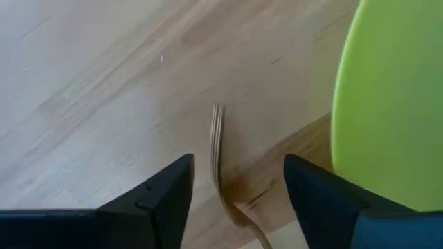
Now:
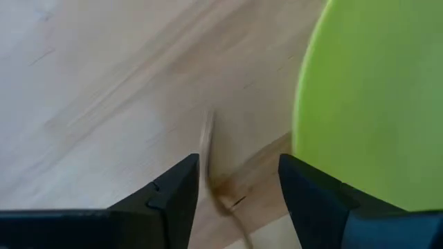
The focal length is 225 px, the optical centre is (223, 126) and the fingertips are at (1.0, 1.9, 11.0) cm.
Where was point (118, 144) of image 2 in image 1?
[119, 132]
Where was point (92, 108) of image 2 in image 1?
[89, 90]
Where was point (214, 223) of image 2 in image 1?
[225, 222]
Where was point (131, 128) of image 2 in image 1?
[132, 115]
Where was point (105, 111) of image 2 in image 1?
[103, 94]
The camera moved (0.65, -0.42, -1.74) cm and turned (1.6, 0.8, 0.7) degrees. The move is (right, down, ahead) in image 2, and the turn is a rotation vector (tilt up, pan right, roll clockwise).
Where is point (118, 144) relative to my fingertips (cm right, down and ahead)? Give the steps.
Same point in image 1: (119, 132)
Lens distortion: small
Without the rotation = (119, 132) rotated by (-1.6, -0.8, -0.7) degrees = (115, 140)
Shift in y = 140 − 144 = -4 px, too small to triangulate
Depth ≈ 13.4 cm
Right of the camera = (x − centre x) × depth / focal length = (118 − 223) × 13.4 / 225 = -6.3 cm
Down from the camera = (y − centre y) × depth / focal length = (144 − 126) × 13.4 / 225 = 1.1 cm
From the fingertips = (right, down, depth) − fingertips = (-6.3, 1.1, 13.4) − (1.0, 1.9, 11.0) = (-7.3, -0.8, 2.4) cm
Between the fingers? no
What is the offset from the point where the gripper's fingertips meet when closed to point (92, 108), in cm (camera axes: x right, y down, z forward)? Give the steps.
Same point in image 1: (89, 90)
Lens distortion: small, but the point shifts too little to triangulate reliably
Depth ≈ 13.0 cm
Right of the camera = (x − centre x) × depth / focal length = (92 − 223) × 13.0 / 225 = -7.6 cm
Down from the camera = (y − centre y) × depth / focal length = (108 − 126) × 13.0 / 225 = -1.0 cm
From the fingertips = (right, down, depth) − fingertips = (-7.6, -1.0, 13.0) − (1.0, 1.9, 11.0) = (-8.6, -2.9, 2.0) cm
Between the fingers? no
